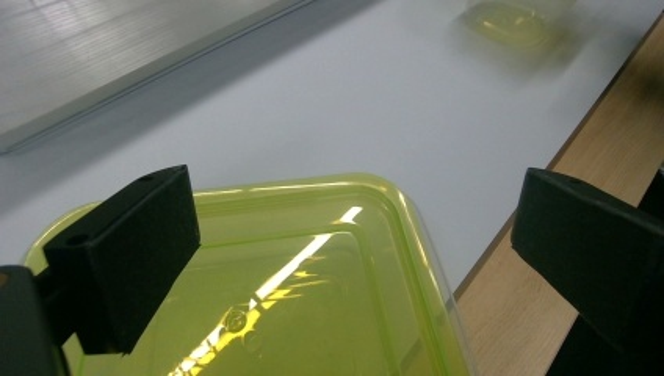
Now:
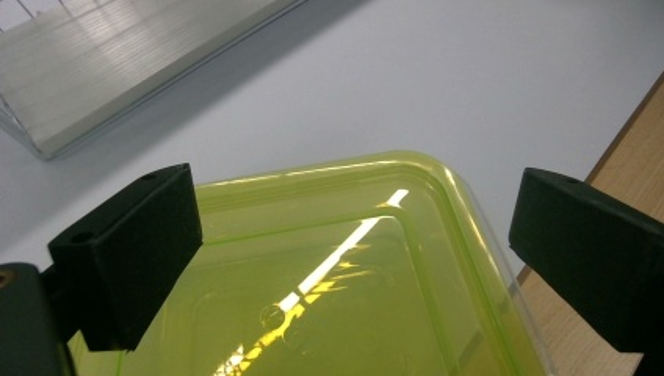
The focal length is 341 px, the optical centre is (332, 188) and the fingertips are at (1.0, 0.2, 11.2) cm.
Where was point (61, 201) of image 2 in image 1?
[16, 198]
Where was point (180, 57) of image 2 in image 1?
[153, 60]
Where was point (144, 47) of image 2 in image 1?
[115, 47]
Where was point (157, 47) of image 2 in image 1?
[128, 48]
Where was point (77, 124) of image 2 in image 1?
[37, 120]
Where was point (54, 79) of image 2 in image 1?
[11, 69]
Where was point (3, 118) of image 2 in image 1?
out of view
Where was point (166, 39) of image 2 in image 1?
[139, 41]
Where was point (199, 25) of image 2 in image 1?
[175, 30]
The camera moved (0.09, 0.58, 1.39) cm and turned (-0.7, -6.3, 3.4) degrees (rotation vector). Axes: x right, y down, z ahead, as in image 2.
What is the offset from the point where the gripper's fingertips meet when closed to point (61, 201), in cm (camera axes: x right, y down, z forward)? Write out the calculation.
Same point in image 1: (16, 198)
Lens distortion: small
With the camera's turn undone = (16, 198) rotated by (0.7, 6.3, -3.4) degrees = (81, 209)
Disparity in x = 81 − 61 = 20 px
Pixels from centre = 81 − 332 = -251 px
Depth = (focal length × move right − pixels from centre × move ahead) / disparity = (341 × 0.09 − (-251) × 1.39) / 20 = (30.69 − (-348.89)) / 20 = 379.58 / 20 = 19.0 cm
Right of the camera = (x − centre x) × depth / focal length = (61 − 332) × 19.0 / 341 = -15.1 cm
Down from the camera = (y − centre y) × depth / focal length = (201 − 188) × 19.0 / 341 = 0.7 cm
Offset = (right, down, depth) − fingertips = (-15.1, 0.7, 19.0) − (1.0, 0.2, 11.2) = (-16.1, 0.5, 7.8) cm
If I closed now, would that point be between the fingertips? no
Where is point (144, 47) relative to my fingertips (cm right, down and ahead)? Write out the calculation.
Same point in image 1: (115, 47)
Lens distortion: small
With the camera's turn undone = (115, 47) rotated by (0.7, 6.3, -3.4) degrees = (156, 62)
Disparity in y = 62 − 47 = 15 px
Pixels from centre = 62 − 188 = -126 px
Depth = (focal length × move down − pixels from centre × move ahead) / disparity = (341 × 0.58 − (-126) × 1.39) / 15 = (197.78 − (-175.14)) / 15 = 372.92 / 15 = 24.9 cm
Right of the camera = (x − centre x) × depth / focal length = (144 − 332) × 24.9 / 341 = -13.7 cm
Down from the camera = (y − centre y) × depth / focal length = (47 − 188) × 24.9 / 341 = -10.3 cm
Offset = (right, down, depth) − fingertips = (-13.7, -10.3, 24.9) − (1.0, 0.2, 11.2) = (-14.7, -10.5, 13.7) cm
If I closed now, would that point be between the fingertips? no
